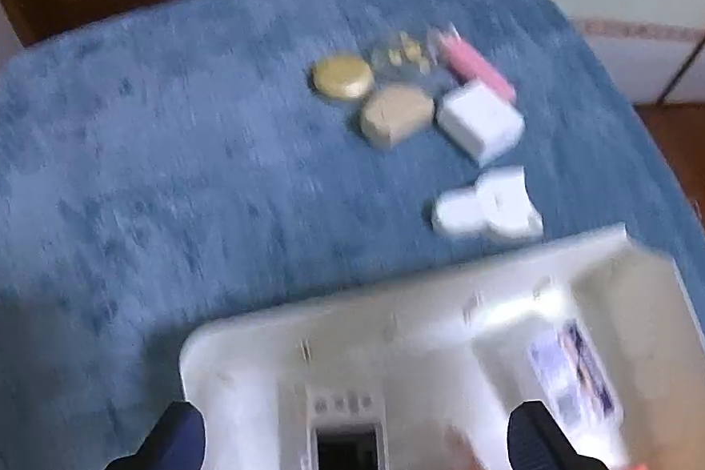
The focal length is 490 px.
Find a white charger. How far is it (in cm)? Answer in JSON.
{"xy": [480, 122], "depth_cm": 38.4}
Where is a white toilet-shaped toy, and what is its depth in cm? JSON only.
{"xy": [490, 206], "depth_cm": 36.6}
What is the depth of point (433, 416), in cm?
32.4
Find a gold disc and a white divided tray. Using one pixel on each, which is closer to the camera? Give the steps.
Gold disc: at (342, 76), depth ~ 41.0 cm
White divided tray: at (254, 355), depth ~ 29.7 cm
Depths: 29.7 < 41.0
Answer: white divided tray
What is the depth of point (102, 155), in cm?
38.5
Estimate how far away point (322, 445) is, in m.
0.290
